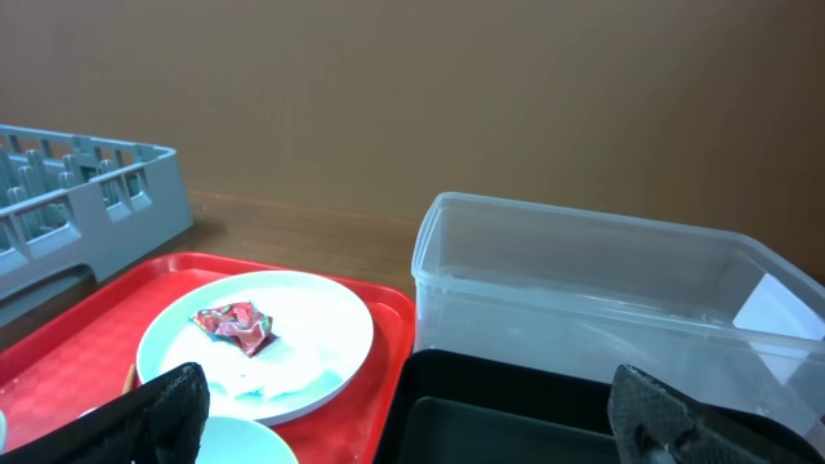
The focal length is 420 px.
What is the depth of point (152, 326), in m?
0.344
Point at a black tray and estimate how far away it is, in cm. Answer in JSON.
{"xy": [480, 411], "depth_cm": 31.8}
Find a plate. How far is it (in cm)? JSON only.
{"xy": [311, 361], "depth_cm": 34.8}
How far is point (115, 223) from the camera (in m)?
0.442
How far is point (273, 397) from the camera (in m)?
0.311
